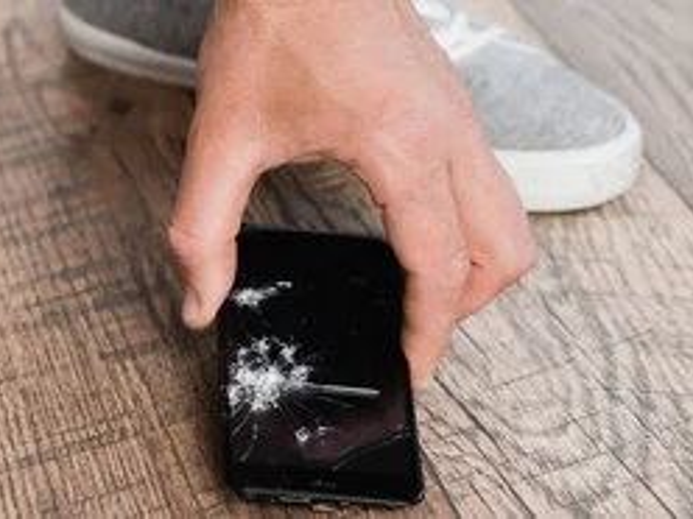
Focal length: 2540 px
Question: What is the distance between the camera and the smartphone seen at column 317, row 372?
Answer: about 1079 mm

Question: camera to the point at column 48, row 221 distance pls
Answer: about 1215 mm

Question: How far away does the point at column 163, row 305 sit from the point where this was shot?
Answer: about 1163 mm

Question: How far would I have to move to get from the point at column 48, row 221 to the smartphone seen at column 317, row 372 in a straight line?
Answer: about 188 mm

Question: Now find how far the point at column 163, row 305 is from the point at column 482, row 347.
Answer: about 144 mm

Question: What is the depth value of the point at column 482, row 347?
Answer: about 1141 mm

